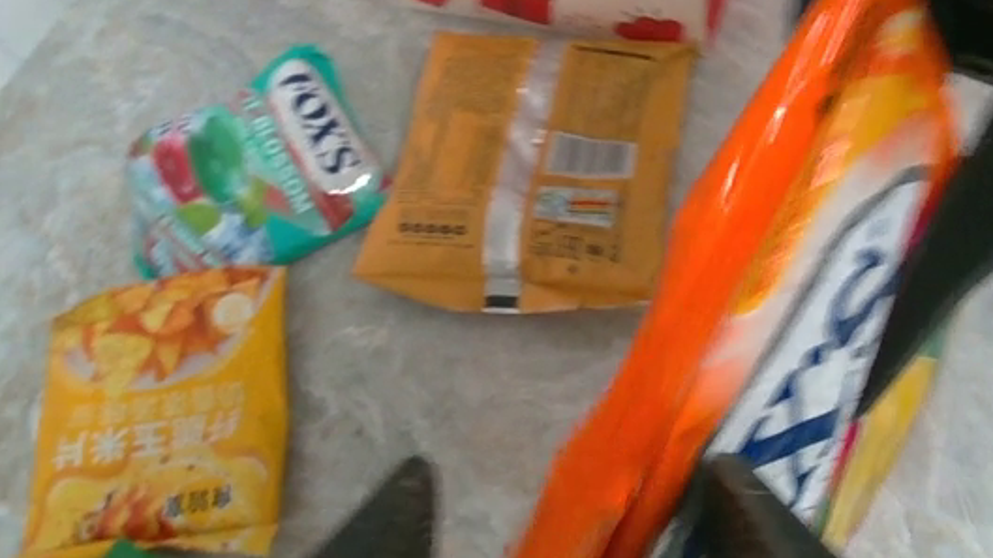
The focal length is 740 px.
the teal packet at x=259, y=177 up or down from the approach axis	down
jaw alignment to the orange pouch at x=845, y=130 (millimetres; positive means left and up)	[-36, 42]
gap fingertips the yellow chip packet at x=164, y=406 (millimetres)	335
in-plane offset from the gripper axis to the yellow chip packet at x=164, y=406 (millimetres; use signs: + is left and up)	[199, -166]
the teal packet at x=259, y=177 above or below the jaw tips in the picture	above
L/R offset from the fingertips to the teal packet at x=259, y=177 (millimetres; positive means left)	168
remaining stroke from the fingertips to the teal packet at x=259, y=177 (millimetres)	303
